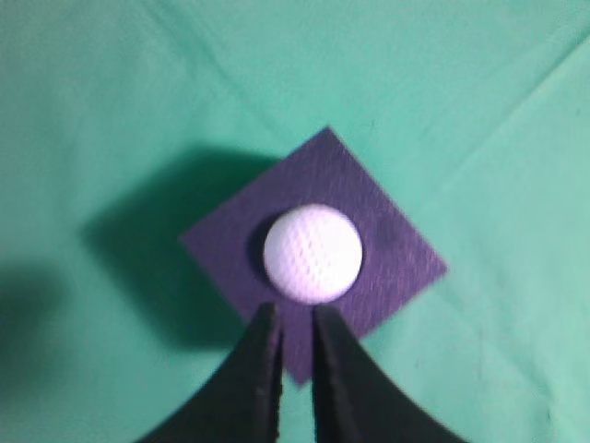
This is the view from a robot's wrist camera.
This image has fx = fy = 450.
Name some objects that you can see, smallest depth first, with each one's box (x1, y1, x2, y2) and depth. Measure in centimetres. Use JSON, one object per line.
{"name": "white golf ball", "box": [264, 204, 362, 305], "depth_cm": 17.5}
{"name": "dark purple square block", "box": [182, 128, 446, 384], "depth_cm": 18.9}

